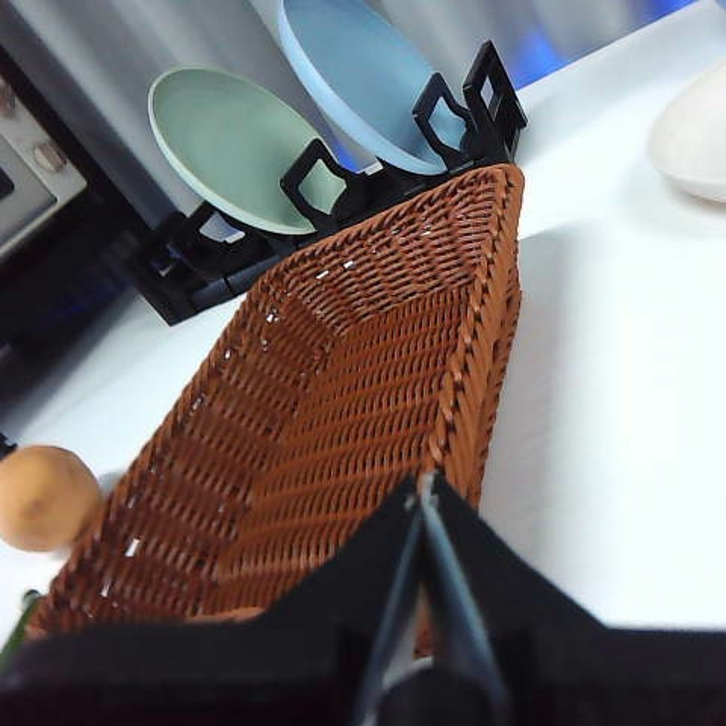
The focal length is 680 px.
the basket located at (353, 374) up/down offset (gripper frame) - Down: 8.3 cm
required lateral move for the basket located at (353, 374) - Left
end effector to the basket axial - 26.2 cm
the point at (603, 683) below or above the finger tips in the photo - Below
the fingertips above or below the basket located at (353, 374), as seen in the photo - Below
